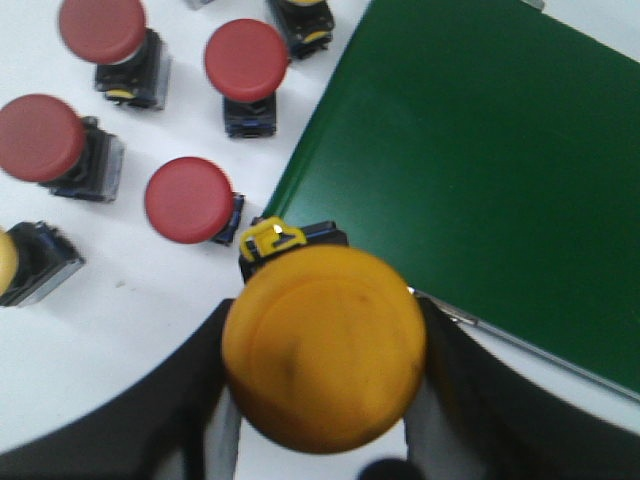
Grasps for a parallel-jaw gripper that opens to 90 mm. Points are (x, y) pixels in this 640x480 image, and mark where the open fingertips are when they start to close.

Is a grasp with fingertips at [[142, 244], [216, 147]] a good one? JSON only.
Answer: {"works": true}

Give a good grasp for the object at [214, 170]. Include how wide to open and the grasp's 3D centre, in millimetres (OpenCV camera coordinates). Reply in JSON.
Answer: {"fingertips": [[146, 251], [234, 154]], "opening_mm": 64, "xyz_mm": [-64, -8, 242]}

